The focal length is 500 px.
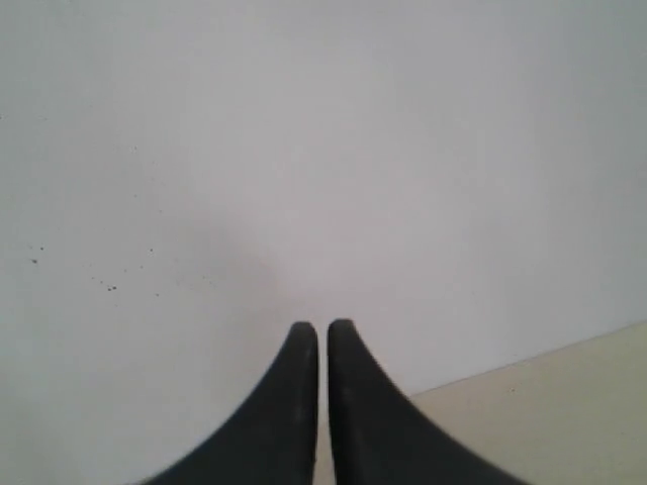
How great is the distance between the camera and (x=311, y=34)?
0.609 metres

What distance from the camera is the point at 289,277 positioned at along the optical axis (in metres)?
0.705

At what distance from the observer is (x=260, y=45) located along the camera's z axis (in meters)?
0.625

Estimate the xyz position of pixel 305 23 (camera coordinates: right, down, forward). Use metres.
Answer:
(-0.019, -0.239, 0.607)

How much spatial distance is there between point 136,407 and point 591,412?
2.164ft

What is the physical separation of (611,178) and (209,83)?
504mm

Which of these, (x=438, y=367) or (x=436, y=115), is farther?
(x=438, y=367)

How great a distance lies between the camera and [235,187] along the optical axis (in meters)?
0.683

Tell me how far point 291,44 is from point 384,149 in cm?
17.2

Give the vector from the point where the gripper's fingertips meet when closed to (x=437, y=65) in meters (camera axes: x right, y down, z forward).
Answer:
(0.134, -0.217, 0.468)

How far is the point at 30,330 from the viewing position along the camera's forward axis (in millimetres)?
826

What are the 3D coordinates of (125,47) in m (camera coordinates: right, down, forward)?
(-0.256, -0.227, 0.658)

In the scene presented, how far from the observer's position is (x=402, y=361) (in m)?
0.717

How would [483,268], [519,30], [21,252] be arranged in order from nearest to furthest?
[519,30], [483,268], [21,252]

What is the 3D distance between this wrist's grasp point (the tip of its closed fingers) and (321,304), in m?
0.595

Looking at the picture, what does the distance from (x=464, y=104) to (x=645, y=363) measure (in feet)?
1.172

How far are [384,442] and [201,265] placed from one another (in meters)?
0.682

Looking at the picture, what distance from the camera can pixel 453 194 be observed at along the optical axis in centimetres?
62.8

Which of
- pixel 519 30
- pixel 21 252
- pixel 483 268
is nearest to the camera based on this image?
pixel 519 30

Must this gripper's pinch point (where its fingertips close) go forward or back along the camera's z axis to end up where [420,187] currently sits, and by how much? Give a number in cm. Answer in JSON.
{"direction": "forward", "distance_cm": 51.4}

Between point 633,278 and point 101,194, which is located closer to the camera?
point 633,278

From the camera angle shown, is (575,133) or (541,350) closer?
(575,133)

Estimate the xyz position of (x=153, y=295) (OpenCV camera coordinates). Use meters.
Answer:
(-0.254, 0.113, 0.755)

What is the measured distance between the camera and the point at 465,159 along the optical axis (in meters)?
0.613

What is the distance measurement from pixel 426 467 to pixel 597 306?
66.4 cm

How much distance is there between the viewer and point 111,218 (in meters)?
0.736

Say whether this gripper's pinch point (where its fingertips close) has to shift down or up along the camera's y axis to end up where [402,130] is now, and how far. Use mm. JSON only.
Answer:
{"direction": "up", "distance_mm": 145}
